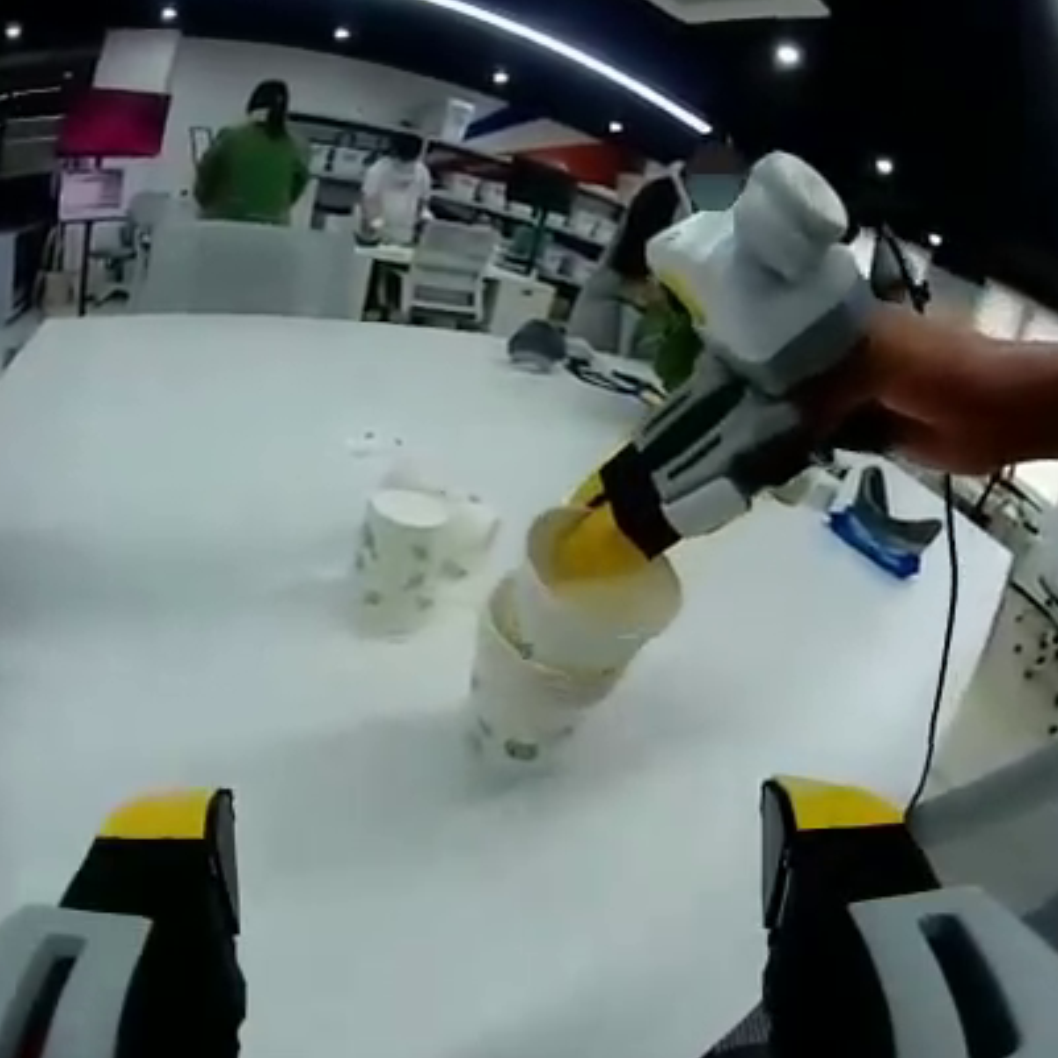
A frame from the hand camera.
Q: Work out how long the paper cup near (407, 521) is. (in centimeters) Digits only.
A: 9.4
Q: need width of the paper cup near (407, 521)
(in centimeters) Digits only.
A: 5.0
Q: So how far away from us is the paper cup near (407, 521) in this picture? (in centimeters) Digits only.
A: 33.1
